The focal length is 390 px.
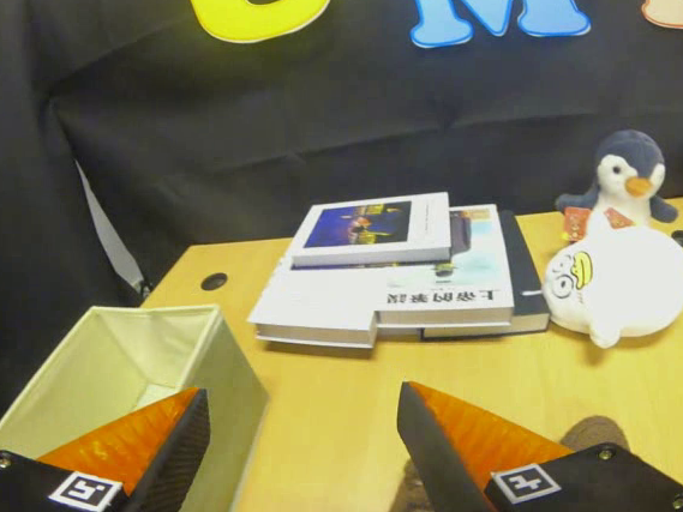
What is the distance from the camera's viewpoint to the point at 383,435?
0.377 meters

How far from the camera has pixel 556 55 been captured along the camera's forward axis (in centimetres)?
54.2

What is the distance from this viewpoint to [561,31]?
0.509 metres

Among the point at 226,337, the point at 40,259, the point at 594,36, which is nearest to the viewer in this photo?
the point at 226,337

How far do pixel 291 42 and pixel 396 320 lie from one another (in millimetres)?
595

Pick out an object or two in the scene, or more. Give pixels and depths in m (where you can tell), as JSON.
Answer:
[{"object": "storage box", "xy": [147, 392], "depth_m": 0.475}, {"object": "counter", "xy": [675, 392]}]

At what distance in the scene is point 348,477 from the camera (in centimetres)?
34.1

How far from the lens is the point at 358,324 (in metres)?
0.443

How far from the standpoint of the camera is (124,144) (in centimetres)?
82.7

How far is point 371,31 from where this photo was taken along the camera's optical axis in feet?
1.968

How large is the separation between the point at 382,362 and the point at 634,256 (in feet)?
1.107

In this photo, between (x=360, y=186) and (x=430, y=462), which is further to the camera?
(x=360, y=186)

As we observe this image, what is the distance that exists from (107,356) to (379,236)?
412 millimetres

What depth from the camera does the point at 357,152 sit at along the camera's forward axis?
2.489 ft

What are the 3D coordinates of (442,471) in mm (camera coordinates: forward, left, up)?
(95, -31, -71)

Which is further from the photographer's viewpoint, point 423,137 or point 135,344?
point 423,137

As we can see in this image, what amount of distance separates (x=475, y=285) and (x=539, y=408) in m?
0.182

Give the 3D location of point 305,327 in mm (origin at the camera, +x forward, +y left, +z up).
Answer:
(459, 42, -98)
